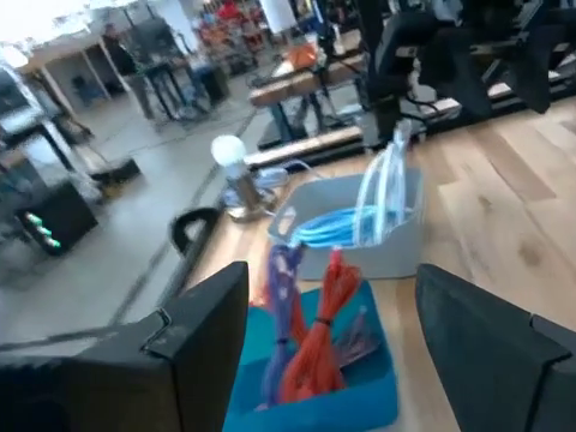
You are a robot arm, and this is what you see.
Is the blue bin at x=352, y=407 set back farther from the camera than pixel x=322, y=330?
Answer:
no
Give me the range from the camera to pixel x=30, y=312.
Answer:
273.8 centimetres
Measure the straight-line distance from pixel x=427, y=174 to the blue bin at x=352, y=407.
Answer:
45.4 centimetres
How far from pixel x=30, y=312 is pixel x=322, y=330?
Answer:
304.9 centimetres
